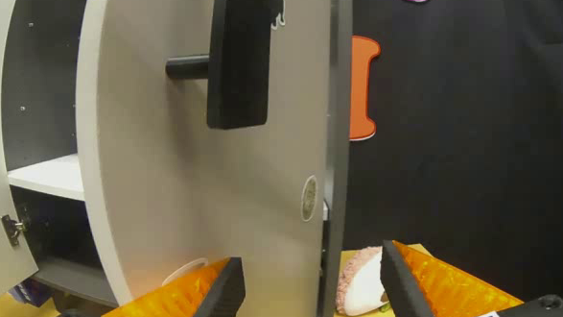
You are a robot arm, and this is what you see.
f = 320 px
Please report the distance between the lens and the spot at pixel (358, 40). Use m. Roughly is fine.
Estimated at 0.78 metres.
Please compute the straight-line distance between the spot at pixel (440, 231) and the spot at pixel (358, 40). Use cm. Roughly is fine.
Looks like 73 centimetres.
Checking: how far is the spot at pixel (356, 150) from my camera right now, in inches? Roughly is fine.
Its depth is about 33 inches.
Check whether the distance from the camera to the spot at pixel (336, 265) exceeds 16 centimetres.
yes
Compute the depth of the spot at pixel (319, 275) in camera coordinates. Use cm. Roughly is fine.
Its depth is about 36 centimetres.
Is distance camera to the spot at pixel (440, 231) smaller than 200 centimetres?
yes
